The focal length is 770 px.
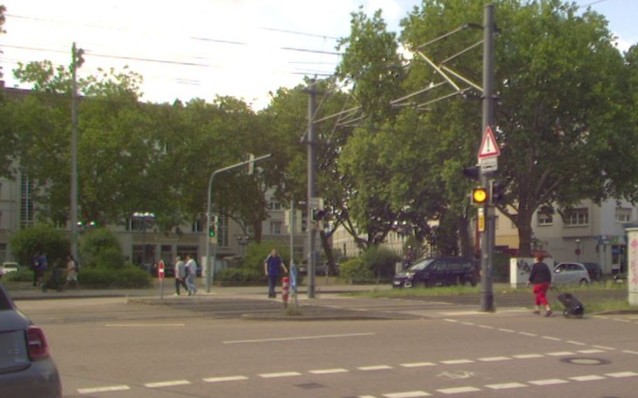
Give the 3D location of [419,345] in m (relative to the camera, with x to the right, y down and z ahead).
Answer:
(1.73, 2.40, 13.03)

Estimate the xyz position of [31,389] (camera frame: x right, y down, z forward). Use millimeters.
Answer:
(-1964, 1277, 5631)

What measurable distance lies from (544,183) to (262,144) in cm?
3370

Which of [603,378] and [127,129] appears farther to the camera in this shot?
[127,129]

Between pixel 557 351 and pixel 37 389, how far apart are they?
8930mm

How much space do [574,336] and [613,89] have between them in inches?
1458

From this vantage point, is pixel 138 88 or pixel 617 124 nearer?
pixel 617 124

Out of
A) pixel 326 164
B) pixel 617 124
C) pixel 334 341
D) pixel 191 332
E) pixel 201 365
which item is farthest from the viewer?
pixel 326 164

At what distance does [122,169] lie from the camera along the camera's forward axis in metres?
70.2

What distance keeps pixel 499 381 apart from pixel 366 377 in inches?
65.8

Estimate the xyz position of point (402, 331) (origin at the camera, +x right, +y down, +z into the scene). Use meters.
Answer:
(1.64, 2.50, 14.94)

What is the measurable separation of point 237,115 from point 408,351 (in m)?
62.9

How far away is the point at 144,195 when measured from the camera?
67.3 m

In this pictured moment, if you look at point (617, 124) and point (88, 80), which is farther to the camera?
point (88, 80)

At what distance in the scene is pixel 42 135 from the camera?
66641 millimetres

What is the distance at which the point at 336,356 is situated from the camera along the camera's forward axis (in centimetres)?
1168

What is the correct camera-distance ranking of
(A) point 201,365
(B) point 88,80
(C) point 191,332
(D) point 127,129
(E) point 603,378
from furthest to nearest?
(B) point 88,80 > (D) point 127,129 > (C) point 191,332 > (A) point 201,365 > (E) point 603,378

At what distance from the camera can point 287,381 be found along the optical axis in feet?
30.5

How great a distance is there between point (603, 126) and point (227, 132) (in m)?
37.5

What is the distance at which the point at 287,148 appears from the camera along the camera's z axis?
71834 millimetres

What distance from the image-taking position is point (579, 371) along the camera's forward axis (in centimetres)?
1016

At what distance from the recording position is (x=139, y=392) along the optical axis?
28.6 ft

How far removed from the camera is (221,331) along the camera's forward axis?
15.0 meters
